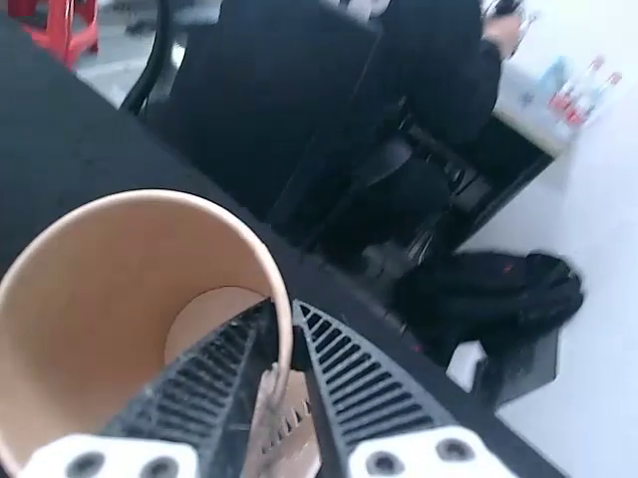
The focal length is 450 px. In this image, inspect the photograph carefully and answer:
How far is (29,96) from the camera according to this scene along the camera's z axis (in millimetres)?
499

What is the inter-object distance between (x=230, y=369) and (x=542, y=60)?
162.0cm

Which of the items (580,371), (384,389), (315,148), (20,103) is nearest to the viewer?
(384,389)

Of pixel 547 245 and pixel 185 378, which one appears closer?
pixel 185 378

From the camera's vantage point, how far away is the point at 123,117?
1.758 feet

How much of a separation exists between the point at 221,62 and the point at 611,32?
46.44 inches

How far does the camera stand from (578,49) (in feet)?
4.368

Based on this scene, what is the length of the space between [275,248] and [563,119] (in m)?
1.220

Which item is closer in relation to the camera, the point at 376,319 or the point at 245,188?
the point at 376,319

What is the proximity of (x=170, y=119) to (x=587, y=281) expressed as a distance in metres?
1.020

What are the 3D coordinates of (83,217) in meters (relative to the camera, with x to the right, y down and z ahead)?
(-0.073, -0.005, 0.144)

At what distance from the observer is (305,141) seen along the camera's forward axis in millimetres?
660

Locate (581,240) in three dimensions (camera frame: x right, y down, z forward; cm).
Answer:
(75.8, 2.2, 128.3)

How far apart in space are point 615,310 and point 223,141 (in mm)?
878

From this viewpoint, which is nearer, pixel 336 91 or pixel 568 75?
pixel 336 91

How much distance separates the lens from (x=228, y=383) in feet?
0.317

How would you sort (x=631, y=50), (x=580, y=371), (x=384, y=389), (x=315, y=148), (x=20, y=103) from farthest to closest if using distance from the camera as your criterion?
1. (x=631, y=50)
2. (x=580, y=371)
3. (x=315, y=148)
4. (x=20, y=103)
5. (x=384, y=389)

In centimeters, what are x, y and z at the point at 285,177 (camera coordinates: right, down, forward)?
(-4.3, -8.6, 70.7)

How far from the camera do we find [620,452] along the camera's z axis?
736mm

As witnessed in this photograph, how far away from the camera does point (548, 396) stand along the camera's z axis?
96.8 cm

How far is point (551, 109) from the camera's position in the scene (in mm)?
1394

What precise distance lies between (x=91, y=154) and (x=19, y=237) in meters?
0.127

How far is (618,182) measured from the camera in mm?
1218
